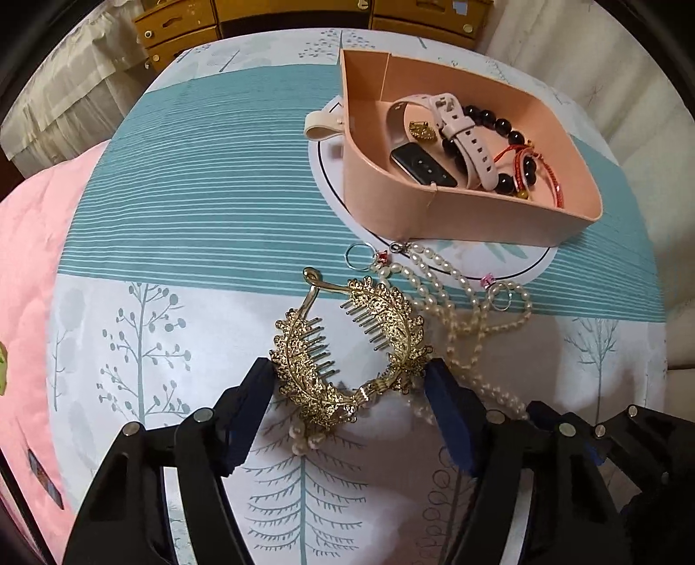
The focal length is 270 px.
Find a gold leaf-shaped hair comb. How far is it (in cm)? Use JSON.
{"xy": [385, 312], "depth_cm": 13.0}
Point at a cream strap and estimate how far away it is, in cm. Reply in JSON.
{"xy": [455, 126], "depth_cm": 9.8}
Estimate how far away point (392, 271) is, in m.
0.14
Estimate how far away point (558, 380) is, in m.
0.13
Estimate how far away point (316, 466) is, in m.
0.11
